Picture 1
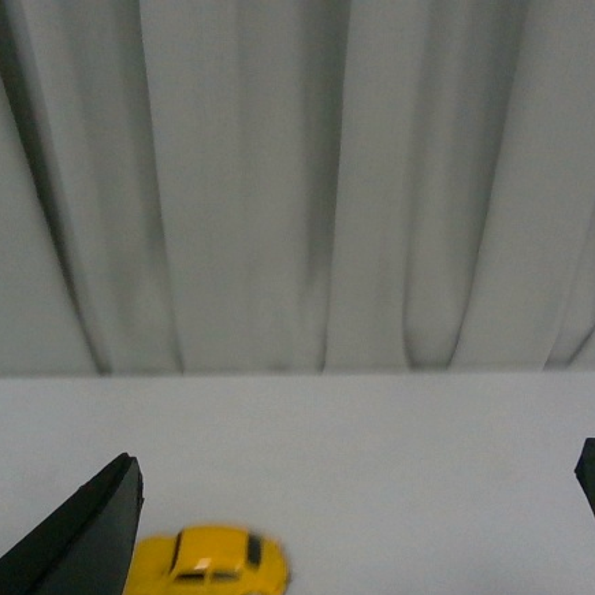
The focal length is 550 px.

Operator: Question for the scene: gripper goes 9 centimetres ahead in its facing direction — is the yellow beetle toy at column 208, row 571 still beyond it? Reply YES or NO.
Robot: YES.
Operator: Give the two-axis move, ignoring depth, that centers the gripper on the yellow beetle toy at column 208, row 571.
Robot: 6.1 centimetres to the left, 22.4 centimetres down.
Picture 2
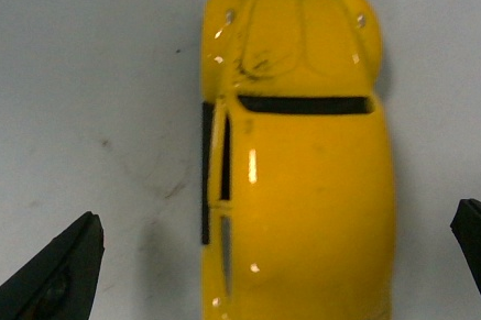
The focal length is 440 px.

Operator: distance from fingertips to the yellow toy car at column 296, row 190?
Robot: Approximately 1.9 centimetres.
